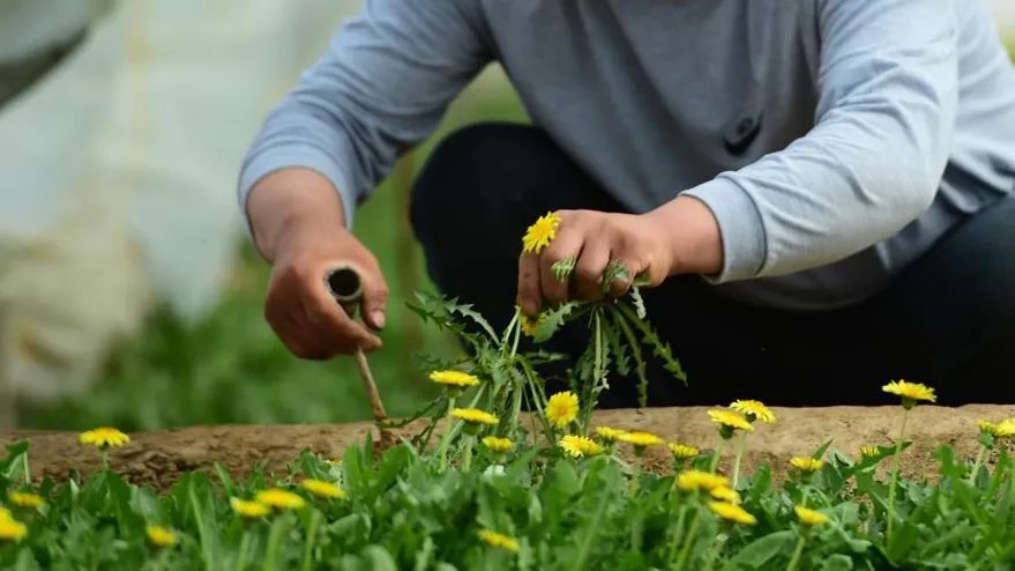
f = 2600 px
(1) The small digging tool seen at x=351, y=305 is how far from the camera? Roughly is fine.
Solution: about 2.2 metres
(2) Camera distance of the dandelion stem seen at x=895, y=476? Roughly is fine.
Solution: about 1.9 metres
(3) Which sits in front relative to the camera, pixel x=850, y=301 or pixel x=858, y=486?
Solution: pixel x=858, y=486
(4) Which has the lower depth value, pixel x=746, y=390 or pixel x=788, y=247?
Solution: pixel x=788, y=247
